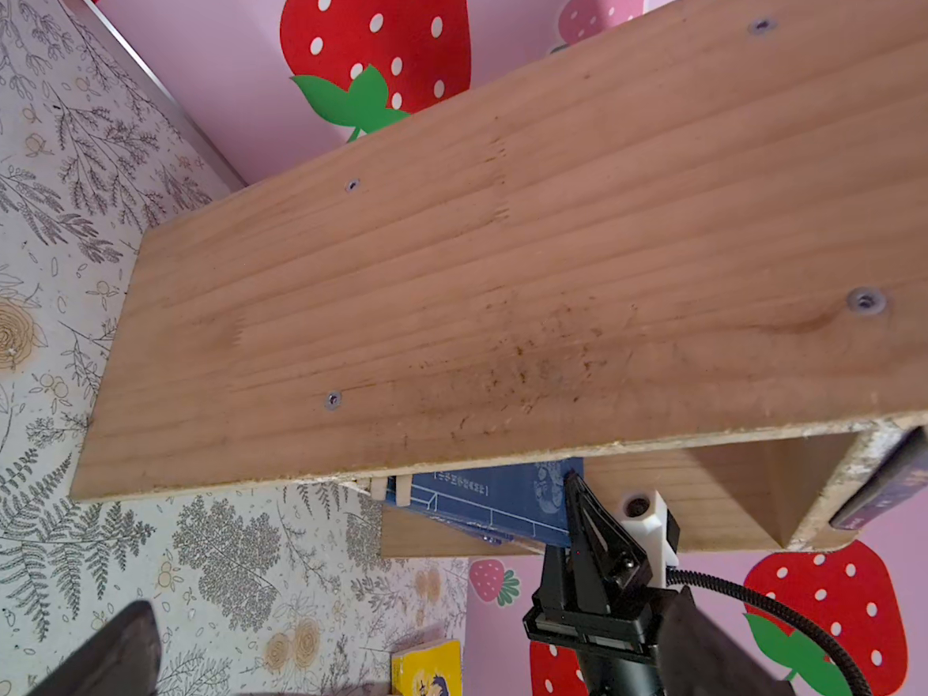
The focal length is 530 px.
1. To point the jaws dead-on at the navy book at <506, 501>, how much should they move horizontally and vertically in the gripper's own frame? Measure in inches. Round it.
Right 2 inches, then down 6 inches
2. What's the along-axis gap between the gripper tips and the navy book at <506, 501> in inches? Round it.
7 inches
